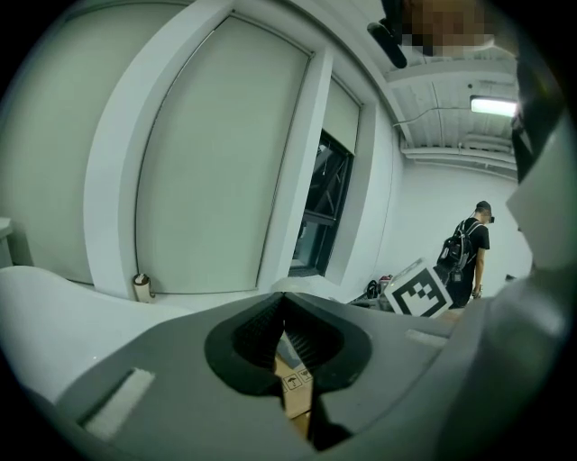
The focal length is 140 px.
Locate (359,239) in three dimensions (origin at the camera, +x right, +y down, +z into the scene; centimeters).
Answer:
(75.6, 11.3, 132.8)

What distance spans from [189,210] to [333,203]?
135.9cm

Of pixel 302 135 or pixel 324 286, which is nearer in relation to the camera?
pixel 302 135

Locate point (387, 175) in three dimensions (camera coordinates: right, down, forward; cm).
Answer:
(128.9, -70.1, 145.6)

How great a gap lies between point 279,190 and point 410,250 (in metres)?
2.556

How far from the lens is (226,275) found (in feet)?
2.746

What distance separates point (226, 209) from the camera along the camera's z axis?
0.742 meters

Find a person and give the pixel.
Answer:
(468,252)

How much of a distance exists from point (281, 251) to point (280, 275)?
171mm

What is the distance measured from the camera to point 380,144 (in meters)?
1.218

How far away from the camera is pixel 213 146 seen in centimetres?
61.4

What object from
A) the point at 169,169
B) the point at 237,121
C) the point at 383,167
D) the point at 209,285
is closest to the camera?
the point at 169,169

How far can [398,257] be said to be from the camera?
6.729ft

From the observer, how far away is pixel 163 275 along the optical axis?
0.611 metres

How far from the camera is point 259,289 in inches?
38.30

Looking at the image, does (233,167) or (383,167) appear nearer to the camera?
(233,167)

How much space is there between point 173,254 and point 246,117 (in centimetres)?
90.3

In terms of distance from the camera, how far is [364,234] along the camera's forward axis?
1.378 m
